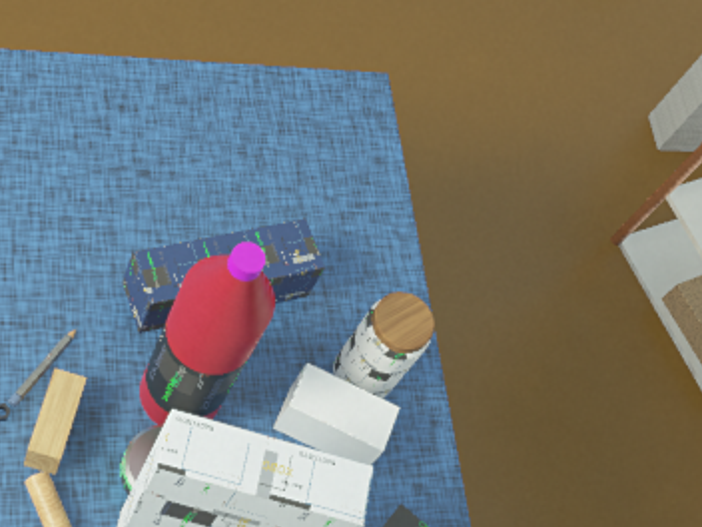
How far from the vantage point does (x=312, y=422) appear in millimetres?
1388

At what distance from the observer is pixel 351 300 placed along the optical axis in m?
1.535

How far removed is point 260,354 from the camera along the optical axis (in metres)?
1.467

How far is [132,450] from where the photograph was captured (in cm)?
133.5

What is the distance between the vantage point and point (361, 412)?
4.581 feet

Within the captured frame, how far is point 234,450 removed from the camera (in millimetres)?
1107

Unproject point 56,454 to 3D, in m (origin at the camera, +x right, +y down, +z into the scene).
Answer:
(-0.287, 0.186, 1.299)

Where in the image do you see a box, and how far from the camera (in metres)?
(238, 510), 1.130 metres

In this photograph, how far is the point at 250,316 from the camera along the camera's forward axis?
119.5 cm

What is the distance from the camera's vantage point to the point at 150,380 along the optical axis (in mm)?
1350

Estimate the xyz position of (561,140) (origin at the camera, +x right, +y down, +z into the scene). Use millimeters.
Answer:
(402, -235, 2565)
